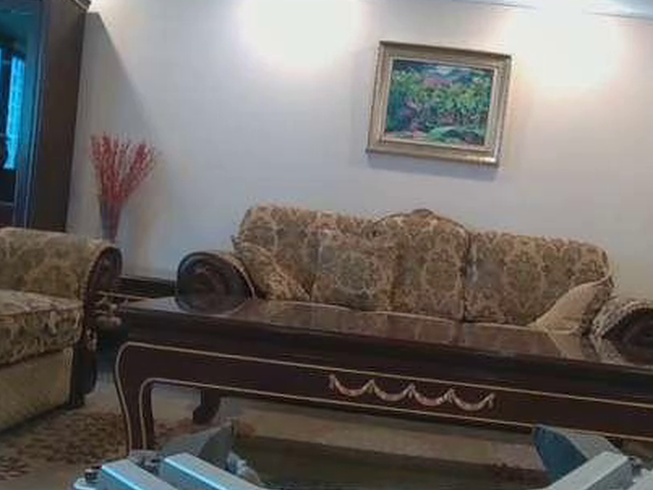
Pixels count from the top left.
Q1. What depth would a depth sensor at the camera report for the surface at [258, 135]?
A1. roughly 12.8 feet

Q2. Guess how far the surface at [384, 184] is from the lens.
A2. roughly 12.6 feet

Q3. For this image, is the surface at [33, 192] less than 6.8 feet away from the camera? Yes or no?
A3. no

Q4. What's the length of the vector from the surface at [384, 184] to the surface at [499, 107]?
A4. roughly 2.7 feet

